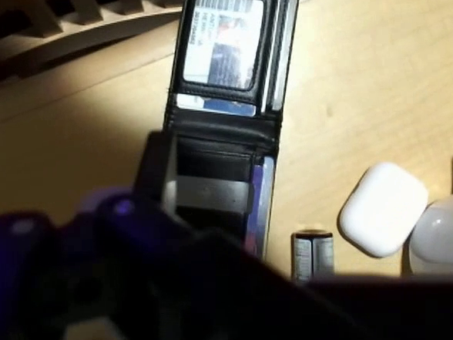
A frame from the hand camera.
**Question:** Which way should the wrist shift in the image, right or left, to go from hovering above the black wallet to hovering above the small cylinder at pixel 313,254?
**Answer:** right

**Question:** Would pushing the black wallet away from the small cylinder at pixel 313,254 send it rightward in this image?
**Answer:** no

**Question:** To move the white earbud case at pixel 384,209 away from the middle of the image, do I slide it left or right?
**Answer:** right

